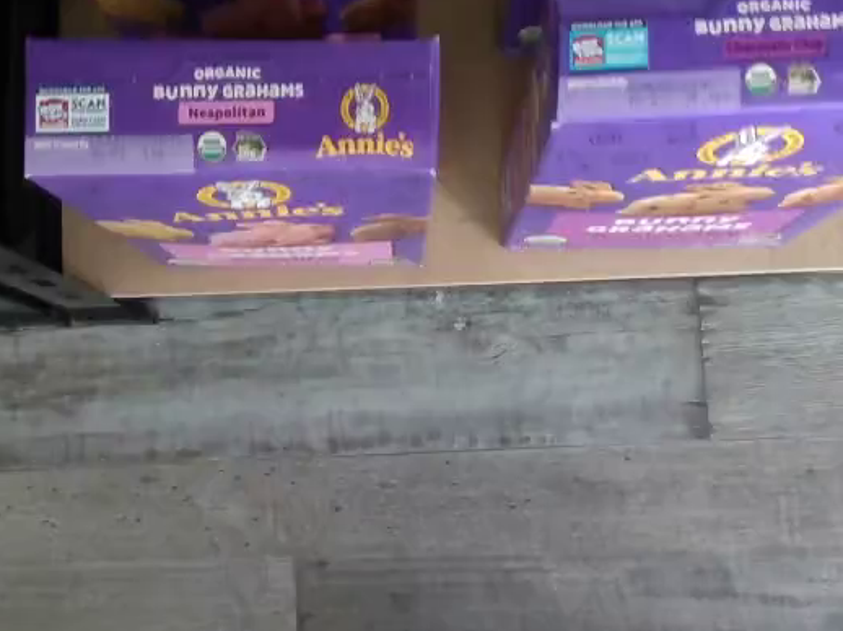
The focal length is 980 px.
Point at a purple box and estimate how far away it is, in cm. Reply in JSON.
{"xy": [227, 155], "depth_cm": 32.0}
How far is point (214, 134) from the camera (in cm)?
32.0
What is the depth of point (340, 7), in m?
0.41
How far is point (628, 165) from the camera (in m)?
0.35
